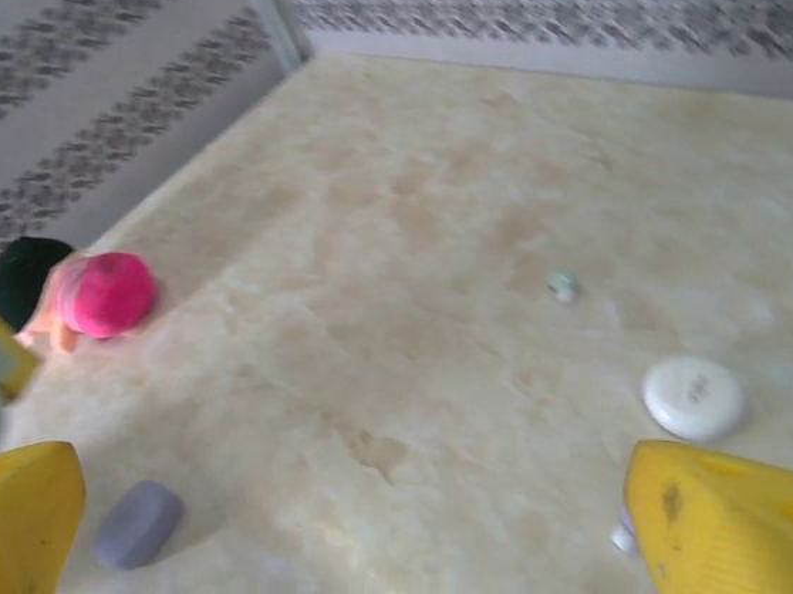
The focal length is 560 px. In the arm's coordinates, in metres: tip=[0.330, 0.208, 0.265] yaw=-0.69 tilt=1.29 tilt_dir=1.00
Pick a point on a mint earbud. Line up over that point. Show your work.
Mint earbud: pixel (562, 284)
Going straight down, the gripper lands: below the picture
Gap right in the picture ≈ 0.068 m
Gap up in the picture ≈ 0.236 m
Picture right, in the arm's axes = (cos(yaw), sin(yaw)) = (cos(-0.69), sin(-0.69)) = (0.771, -0.637)
Picture up, in the arm's axes = (-sin(yaw), cos(yaw)) = (0.637, 0.771)
Move = gap right × picture right + gap up × picture up = 0.068 × (0.771, -0.637) + 0.236 × (0.637, 0.771) = (0.203, 0.139) m
Target = tip + move = (0.330, 0.208) + (0.203, 0.139) = (0.533, 0.347) m
Length of the move = √(0.203² + 0.139²) = 0.246 m
Already lined up (within 0.02 m)? 0.246 ≥ 0.02, so no
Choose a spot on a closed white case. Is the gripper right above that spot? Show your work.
Closed white case: pixel (695, 398)
Going straight down, the gripper lands: below the picture
Gap right in the picture ≈ 0.112 m
Gap up in the picture ≈ 0.126 m
Picture right, in the arm's axes = (cos(yaw), sin(yaw)) = (cos(-0.69), sin(-0.69)) = (0.771, -0.637)
Picture up, in the arm's axes = (-sin(yaw), cos(yaw)) = (0.637, 0.771)
Move = gap right × picture right + gap up × picture up = 0.112 × (0.771, -0.637) + 0.126 × (0.637, 0.771) = (0.167, 0.026) m
Target = tip + move = (0.330, 0.208) + (0.167, 0.026) = (0.497, 0.234) m
Length of the move = √(0.167² + 0.026²) = 0.169 m
Lined up (within 0.02 m)? 0.169 ≥ 0.02, so no
